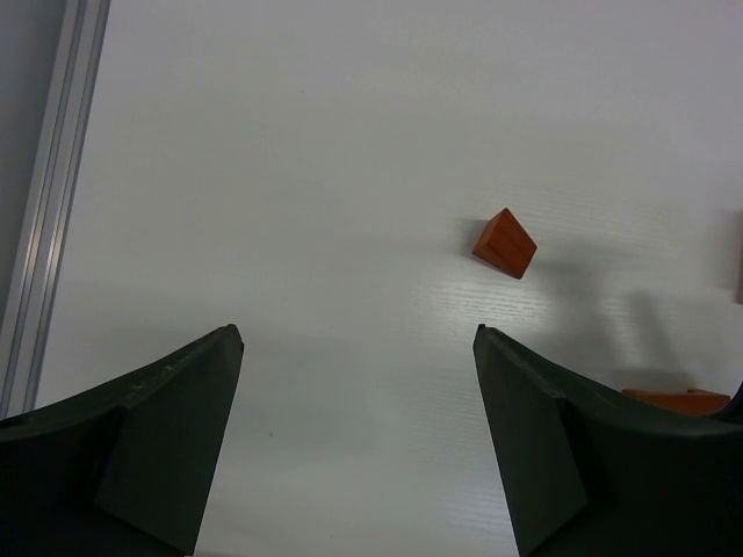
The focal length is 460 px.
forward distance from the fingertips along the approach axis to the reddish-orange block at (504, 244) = 139 mm
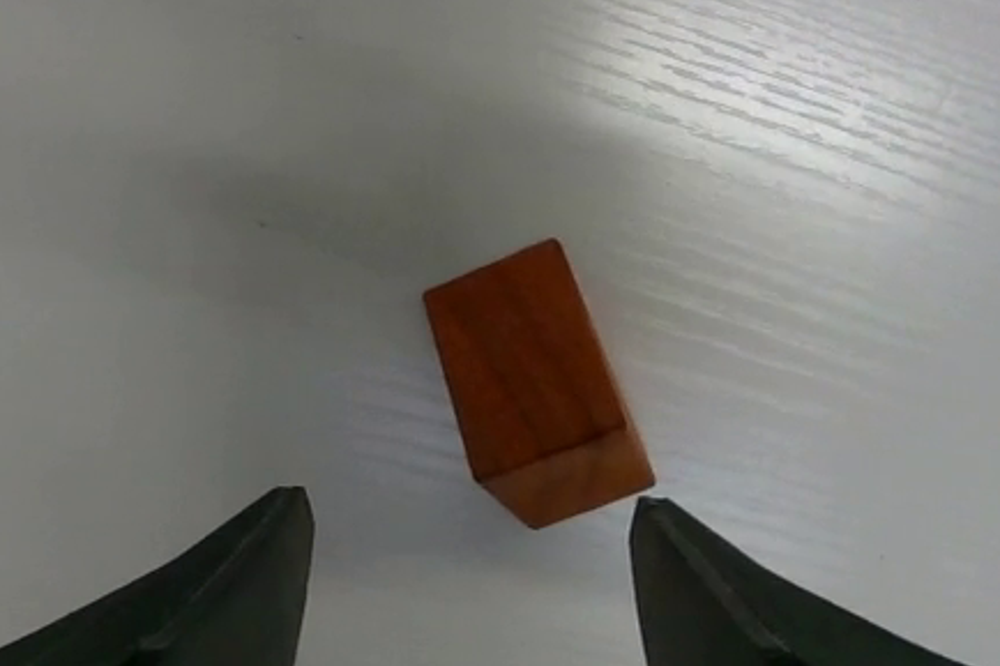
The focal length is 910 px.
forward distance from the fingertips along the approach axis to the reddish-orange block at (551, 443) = 16 mm
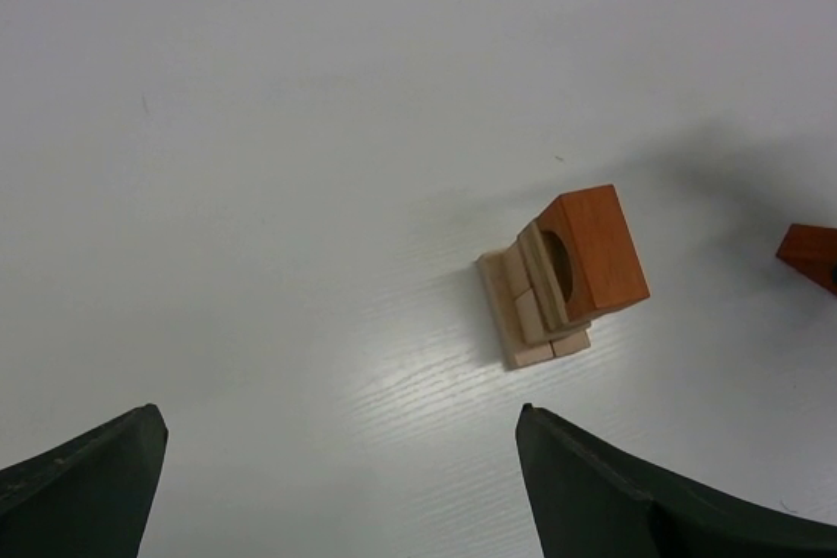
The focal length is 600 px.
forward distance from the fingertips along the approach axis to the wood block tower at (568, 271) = 142 mm
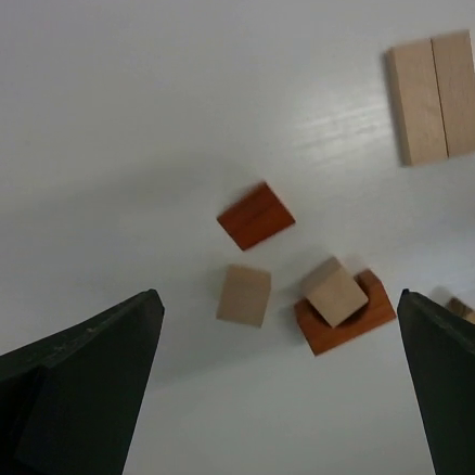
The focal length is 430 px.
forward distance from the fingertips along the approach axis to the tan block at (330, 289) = 69 mm
